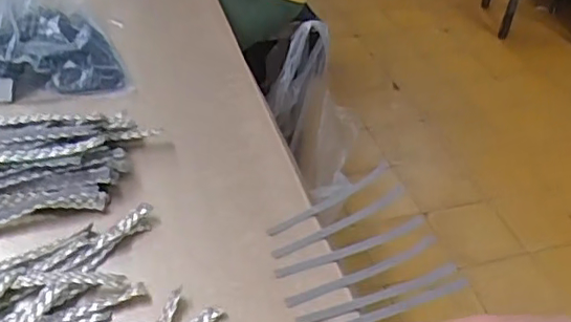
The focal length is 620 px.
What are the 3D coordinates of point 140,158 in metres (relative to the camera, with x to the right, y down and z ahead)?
(-0.134, -0.003, 0.587)

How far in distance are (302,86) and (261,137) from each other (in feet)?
2.40

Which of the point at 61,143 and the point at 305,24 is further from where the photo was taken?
the point at 305,24

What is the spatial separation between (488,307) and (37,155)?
1211 millimetres

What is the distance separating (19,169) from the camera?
518mm

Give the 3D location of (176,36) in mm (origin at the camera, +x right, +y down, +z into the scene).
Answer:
(-136, -156, 773)

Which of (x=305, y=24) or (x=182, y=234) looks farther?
(x=305, y=24)

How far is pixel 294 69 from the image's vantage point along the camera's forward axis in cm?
127.6

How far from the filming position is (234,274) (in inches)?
19.26

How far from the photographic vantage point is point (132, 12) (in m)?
0.81

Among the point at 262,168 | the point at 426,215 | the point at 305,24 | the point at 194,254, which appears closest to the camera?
the point at 194,254

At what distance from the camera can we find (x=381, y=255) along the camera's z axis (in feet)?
4.43

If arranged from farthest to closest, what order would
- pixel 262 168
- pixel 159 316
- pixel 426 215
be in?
pixel 426 215
pixel 262 168
pixel 159 316

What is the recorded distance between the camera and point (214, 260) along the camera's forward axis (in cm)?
49.8

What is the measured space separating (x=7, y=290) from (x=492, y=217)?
134.3cm

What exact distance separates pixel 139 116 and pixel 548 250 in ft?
3.81

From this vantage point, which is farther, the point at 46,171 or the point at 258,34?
the point at 258,34

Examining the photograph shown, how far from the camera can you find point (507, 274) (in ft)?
4.73

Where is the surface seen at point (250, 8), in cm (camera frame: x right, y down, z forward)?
(-6.9, -30.5, 122.8)

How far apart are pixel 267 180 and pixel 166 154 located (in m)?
0.10

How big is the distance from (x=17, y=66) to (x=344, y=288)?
0.41 m

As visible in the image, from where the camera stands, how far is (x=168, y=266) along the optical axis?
487 mm

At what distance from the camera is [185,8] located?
830 mm
